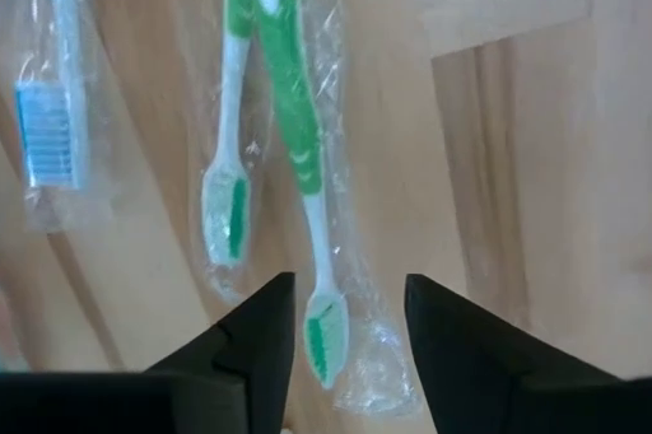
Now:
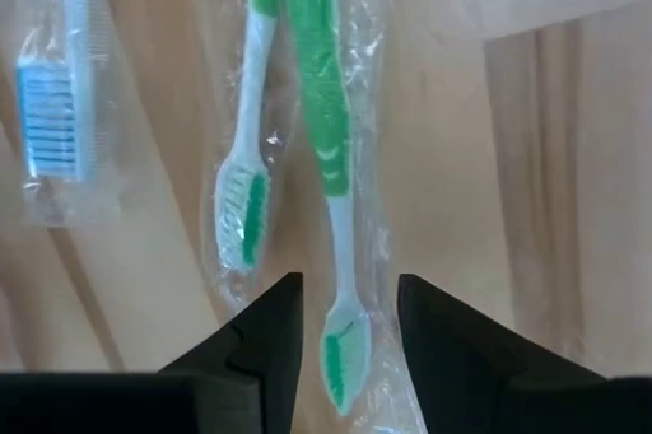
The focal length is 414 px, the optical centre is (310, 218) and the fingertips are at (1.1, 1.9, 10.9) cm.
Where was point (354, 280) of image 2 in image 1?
[331, 266]
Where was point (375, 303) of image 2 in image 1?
[352, 286]
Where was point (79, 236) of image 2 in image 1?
[75, 237]
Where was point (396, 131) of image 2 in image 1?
[361, 135]
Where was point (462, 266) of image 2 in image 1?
[422, 253]
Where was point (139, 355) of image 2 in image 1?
[136, 349]
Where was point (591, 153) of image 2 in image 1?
[528, 152]
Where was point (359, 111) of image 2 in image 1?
[328, 119]
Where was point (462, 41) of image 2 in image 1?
[413, 59]
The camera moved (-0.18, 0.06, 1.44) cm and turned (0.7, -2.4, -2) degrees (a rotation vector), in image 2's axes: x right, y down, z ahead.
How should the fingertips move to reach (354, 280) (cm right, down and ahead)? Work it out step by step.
Same point in image 1: (331, 266)
Lens distortion: small
Corrected for the turn = (331, 266) rotated by (-0.7, 2.4, 2) degrees = (347, 272)
Disparity in y = 272 − 280 = -8 px, too small to triangulate
Depth ≈ 12.3 cm
Right of the camera = (x − centre x) × depth ÷ focal length = (354 − 310) × 12.3 ÷ 414 = 1.3 cm
Down from the camera = (y − centre y) × depth ÷ focal length = (280 − 218) × 12.3 ÷ 414 = 1.8 cm
From the fingertips = (right, down, depth) − fingertips = (1.3, 1.8, 12.3) − (1.1, 1.9, 10.9) = (0.2, -0.1, 1.4) cm
Would closing now pinch that exact spot? maybe
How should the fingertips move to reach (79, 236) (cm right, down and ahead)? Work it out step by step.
Same point in image 1: (75, 237)
Lens distortion: small
Corrected for the turn = (75, 237) rotated by (-0.7, 2.4, 2) degrees = (97, 234)
Disparity in x = 97 − 79 = 18 px
Pixels from centre = 97 − 310 = -213 px
Depth = (focal length × move right − pixels from centre × move ahead) ÷ disparity = (414 × (-0.18) − (-213) × 1.44) ÷ 18 = (-74.52 − (-306.72)) ÷ 18 = 232.2 ÷ 18 = 12.9 cm
Right of the camera = (x − centre x) × depth ÷ focal length = (79 − 310) × 12.9 ÷ 414 = -7.2 cm
Down from the camera = (y − centre y) × depth ÷ focal length = (236 − 218) × 12.9 ÷ 414 = 0.6 cm
From the fingertips = (right, down, depth) − fingertips = (-7.2, 0.6, 12.9) − (1.1, 1.9, 10.9) = (-8.3, -1.3, 2.0) cm
Would closing now pinch that exact spot? no
